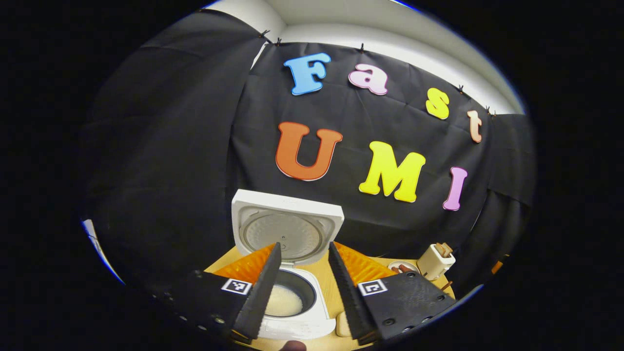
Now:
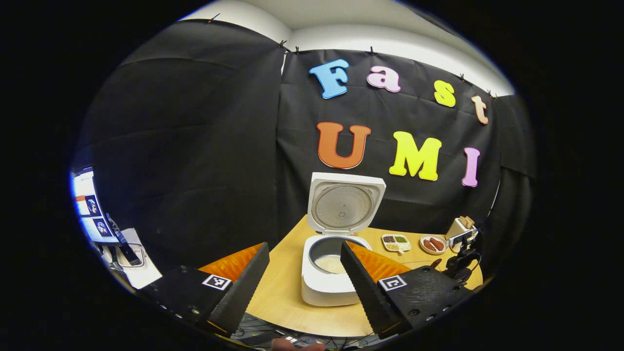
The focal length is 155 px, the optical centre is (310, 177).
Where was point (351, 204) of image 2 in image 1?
[292, 235]
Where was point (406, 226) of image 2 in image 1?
[373, 251]
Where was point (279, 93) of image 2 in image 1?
[243, 86]
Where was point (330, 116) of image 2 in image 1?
[296, 115]
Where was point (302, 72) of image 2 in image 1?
[276, 65]
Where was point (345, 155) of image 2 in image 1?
[308, 164]
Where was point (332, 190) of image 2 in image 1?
[264, 218]
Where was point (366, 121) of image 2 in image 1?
[339, 125]
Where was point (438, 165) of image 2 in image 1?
[418, 185]
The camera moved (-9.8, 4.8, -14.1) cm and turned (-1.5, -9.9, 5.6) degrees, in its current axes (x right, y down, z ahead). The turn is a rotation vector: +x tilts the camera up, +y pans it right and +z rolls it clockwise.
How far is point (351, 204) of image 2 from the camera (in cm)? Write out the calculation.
Same point in image 1: (292, 235)
Lens distortion: too large to triangulate
Depth ~ 46.7 cm
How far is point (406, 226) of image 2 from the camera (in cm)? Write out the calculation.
Same point in image 1: (373, 251)
Lens distortion: too large to triangulate
Depth ~ 82.6 cm
